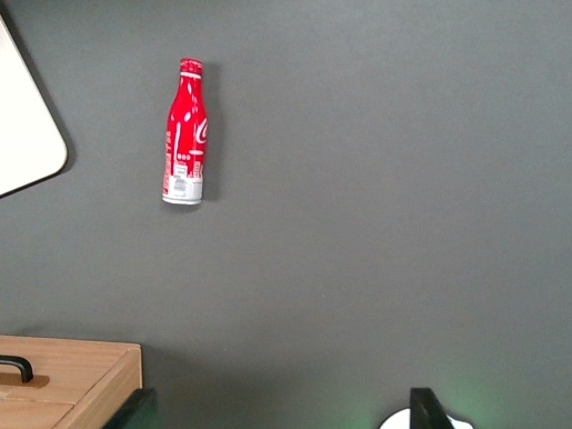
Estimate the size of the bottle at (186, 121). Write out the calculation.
Real size ≈ 19.0 cm
Endpoints: (181, 204), (191, 59)
Apparent size = sqrt((191 - 181)^2 + (204 - 59)^2) = 145 px
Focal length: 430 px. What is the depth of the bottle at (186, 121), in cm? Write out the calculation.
Depth = focal length * real size / apparent size = 430 * 19.0 / 145 = 56.3 cm
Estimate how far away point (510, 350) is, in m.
0.676
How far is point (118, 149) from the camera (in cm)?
60.6
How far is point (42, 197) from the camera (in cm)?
61.9
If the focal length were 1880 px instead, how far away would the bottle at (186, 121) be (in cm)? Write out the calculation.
Depth = focal length * real size / apparent size = 1880 * 19.0 / 145 = 246.3 cm
